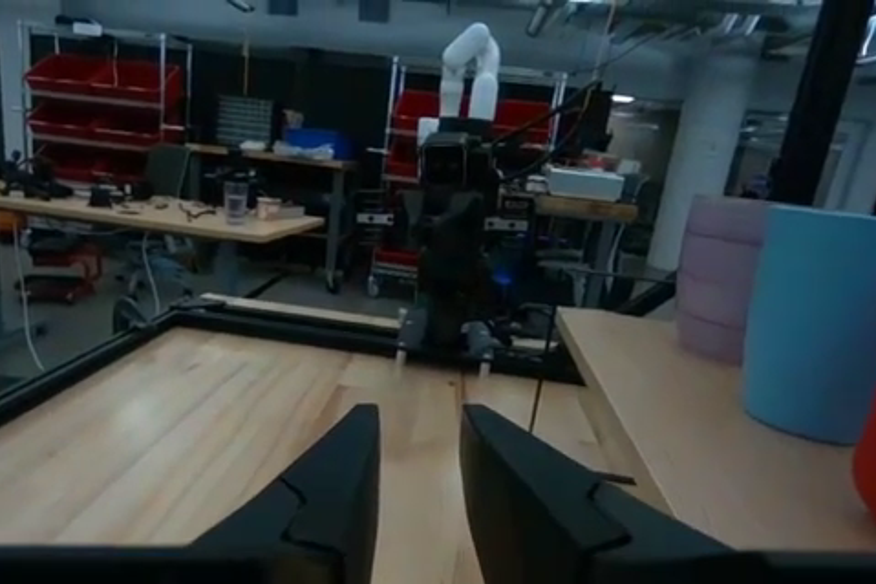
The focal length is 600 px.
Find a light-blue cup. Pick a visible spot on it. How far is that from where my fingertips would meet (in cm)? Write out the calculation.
Where the fingertips would meet: at (431, 438), depth: about 11.0 cm
Light-blue cup: at (842, 259), depth: about 24.6 cm
Ahead = object depth - fingertip depth = 24.6 - 11.0 = 13.6 cm
Right of the fingertips: about 18.5 cm
Down from the fingertips: about -5.1 cm
Straight-line distance = sqrt(ahead^2 + right^2 + down^2) = sqrt(13.6^2 + 18.5^2 + (-5.1)^2) = 23.5 cm
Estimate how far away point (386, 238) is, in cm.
62.3
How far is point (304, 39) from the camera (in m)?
4.543
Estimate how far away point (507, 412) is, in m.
0.651
